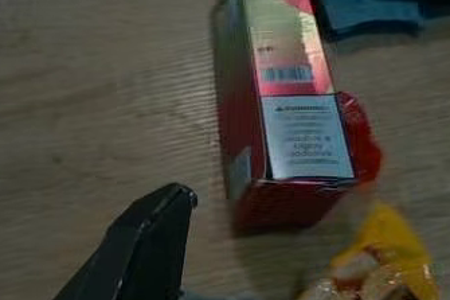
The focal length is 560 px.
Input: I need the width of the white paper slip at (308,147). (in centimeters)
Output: 2.7 centimeters
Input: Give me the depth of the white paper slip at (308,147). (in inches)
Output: 7.5 inches
